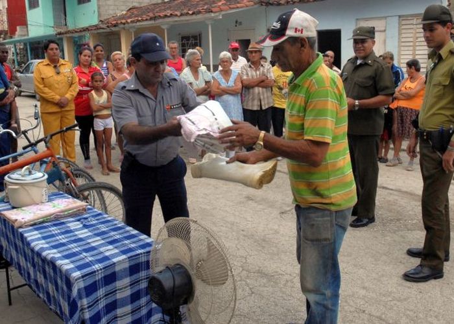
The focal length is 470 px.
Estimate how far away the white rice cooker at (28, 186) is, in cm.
330.5
